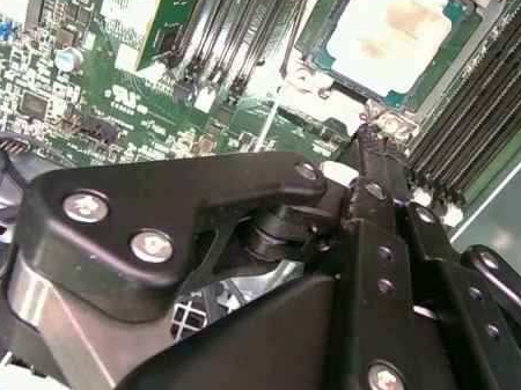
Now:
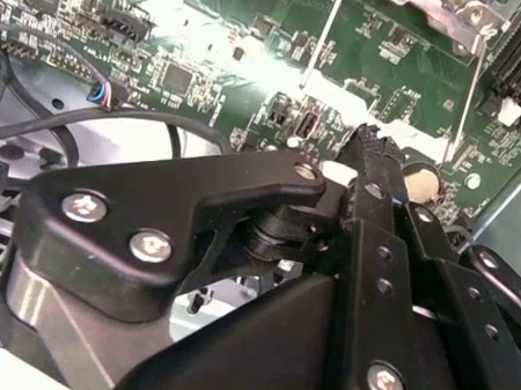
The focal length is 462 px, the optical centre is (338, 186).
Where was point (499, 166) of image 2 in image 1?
hidden
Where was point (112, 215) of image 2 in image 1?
on the gripper
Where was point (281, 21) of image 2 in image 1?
[230, 124]
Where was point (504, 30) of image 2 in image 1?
[414, 134]
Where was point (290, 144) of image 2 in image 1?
hidden
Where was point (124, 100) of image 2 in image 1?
hidden
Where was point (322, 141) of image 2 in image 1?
hidden
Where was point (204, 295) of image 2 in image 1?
hidden
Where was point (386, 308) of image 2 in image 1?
on the gripper
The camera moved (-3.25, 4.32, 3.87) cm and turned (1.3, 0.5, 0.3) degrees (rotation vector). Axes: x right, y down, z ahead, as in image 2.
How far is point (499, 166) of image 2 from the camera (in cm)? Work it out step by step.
In image 1: hidden, so can't triangulate
Depth ≈ 22.6 cm
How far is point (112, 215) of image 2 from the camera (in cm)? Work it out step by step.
In image 1: it moves with the camera, so can't triangulate
Depth ≈ 7.1 cm
